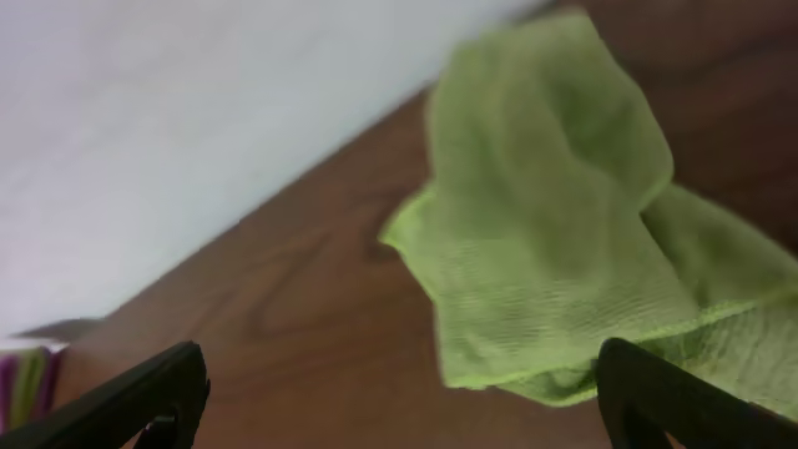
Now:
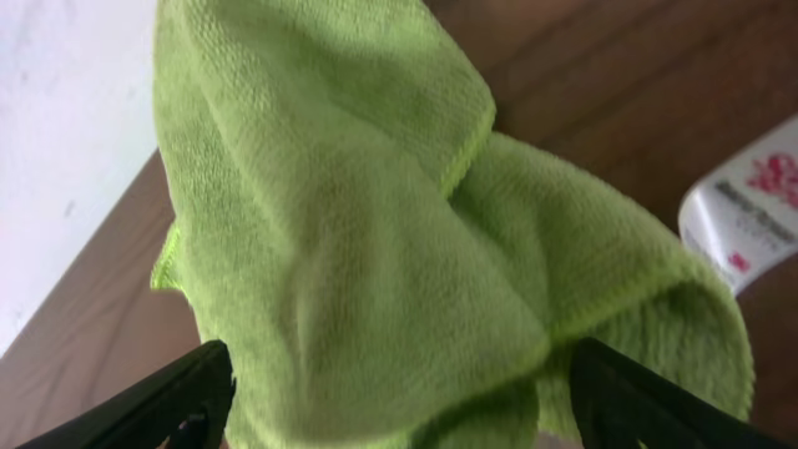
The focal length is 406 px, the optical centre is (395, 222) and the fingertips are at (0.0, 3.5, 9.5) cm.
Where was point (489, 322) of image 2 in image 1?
[664, 297]
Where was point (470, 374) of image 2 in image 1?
[648, 325]
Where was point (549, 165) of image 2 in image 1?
[712, 209]
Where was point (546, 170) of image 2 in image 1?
[709, 212]
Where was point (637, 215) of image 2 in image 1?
[778, 250]
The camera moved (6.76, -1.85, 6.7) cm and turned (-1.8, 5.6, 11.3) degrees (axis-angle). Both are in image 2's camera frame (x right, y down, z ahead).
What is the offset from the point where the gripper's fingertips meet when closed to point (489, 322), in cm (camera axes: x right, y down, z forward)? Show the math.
Same point in image 1: (664, 297)
Lens distortion: small
Without the rotation = (664, 297) rotated by (1.8, -5.6, -11.3) degrees = (617, 233)
Parallax in x = 617 - 489 = 128 px
Pixels from centre = 617 - 395 = 222 px
Depth = (focal length * move right - pixels from centre * move ahead) / parallax = (406 * 6.76 - 222 * 6.7) / 128 = (2744.56 - 1487.4) / 128 = 1257.16 / 128 = 9.8 cm
Right of the camera = (x - centre x) * depth / focal length = (489 - 395) * 9.8 / 406 = 2.3 cm
Down from the camera = (y - centre y) * depth / focal length = (322 - 222) * 9.8 / 406 = 2.4 cm
Offset = (right, down, depth) - fingertips = (2.3, 2.4, 9.8) - (0.0, 3.5, 9.5) = (2.3, -1.1, 0.3) cm
If I closed now, would that point be between the fingertips? maybe
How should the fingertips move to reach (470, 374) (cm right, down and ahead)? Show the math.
Same point in image 1: (648, 325)
Lens distortion: small
Without the rotation = (648, 325) rotated by (1.8, -5.6, -11.3) degrees = (608, 262)
Parallax in x = 608 - 470 = 138 px
Pixels from centre = 608 - 395 = 213 px
Depth = (focal length * move right - pixels from centre * move ahead) / parallax = (406 * 6.76 - 213 * 6.7) / 138 = (2744.56 - 1427.1) / 138 = 1317.46 / 138 = 9.5 cm
Right of the camera = (x - centre x) * depth / focal length = (470 - 395) * 9.5 / 406 = 1.8 cm
Down from the camera = (y - centre y) * depth / focal length = (374 - 222) * 9.5 / 406 = 3.6 cm
Offset = (right, down, depth) - fingertips = (1.8, 3.6, 9.5) - (0.0, 3.5, 9.5) = (1.8, 0.1, 0.0) cm
If I closed now, would that point be between the fingertips? yes
